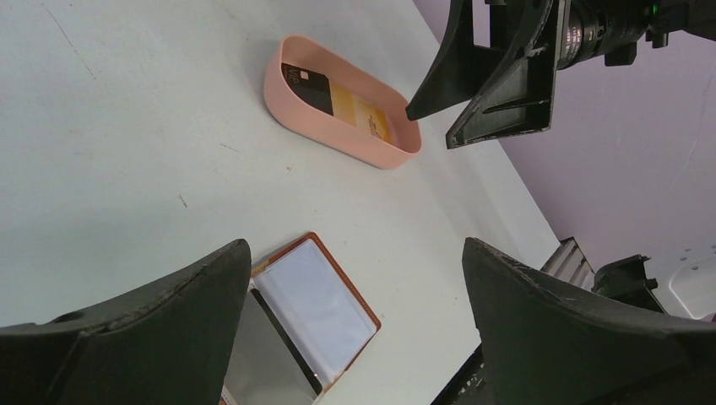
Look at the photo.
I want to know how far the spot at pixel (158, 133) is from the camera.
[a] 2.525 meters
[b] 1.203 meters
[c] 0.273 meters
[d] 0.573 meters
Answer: c
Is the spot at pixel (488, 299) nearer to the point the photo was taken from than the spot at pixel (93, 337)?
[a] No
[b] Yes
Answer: a
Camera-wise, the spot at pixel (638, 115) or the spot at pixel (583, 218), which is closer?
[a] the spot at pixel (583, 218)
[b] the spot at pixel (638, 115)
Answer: b
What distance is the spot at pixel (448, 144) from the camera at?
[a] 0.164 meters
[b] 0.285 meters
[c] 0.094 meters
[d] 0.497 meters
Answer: b
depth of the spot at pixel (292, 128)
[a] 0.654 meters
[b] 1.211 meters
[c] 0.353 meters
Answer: c
